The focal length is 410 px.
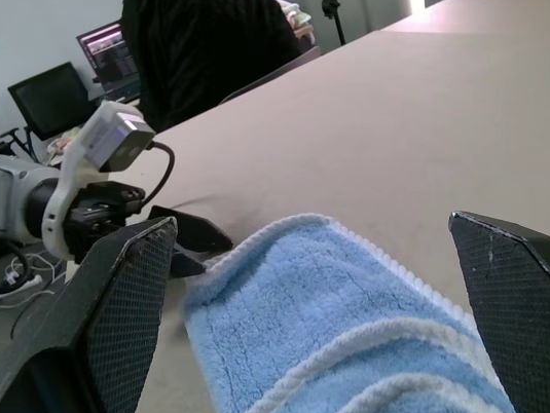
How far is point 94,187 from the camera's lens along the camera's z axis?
0.290 meters

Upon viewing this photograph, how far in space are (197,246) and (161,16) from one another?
2.450ft

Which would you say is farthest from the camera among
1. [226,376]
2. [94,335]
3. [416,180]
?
[416,180]

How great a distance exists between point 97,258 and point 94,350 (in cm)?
1.9

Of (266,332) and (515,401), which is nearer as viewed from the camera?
(515,401)

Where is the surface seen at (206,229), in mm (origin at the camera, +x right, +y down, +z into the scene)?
(-53, 18, 315)

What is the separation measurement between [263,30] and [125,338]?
94.6 cm

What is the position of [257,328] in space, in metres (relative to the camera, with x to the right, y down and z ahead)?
(-0.009, 0.068, 0.227)

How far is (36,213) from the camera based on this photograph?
0.292 meters

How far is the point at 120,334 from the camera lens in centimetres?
6.8

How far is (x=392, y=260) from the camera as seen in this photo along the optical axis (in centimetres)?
23.3

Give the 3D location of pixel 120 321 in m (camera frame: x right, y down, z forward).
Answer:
(-0.026, 0.019, 0.068)

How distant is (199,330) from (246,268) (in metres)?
0.051

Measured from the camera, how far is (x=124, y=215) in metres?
0.295

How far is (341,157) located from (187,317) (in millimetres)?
202

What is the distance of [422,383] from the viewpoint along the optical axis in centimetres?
16.1

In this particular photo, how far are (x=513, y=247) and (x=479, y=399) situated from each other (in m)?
0.100

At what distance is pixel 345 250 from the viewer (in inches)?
9.81

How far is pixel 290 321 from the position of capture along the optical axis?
222mm

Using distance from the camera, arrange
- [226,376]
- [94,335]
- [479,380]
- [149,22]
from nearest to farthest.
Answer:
[94,335] < [479,380] < [226,376] < [149,22]

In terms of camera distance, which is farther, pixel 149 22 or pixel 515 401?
pixel 149 22

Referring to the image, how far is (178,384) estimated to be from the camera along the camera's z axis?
222 mm
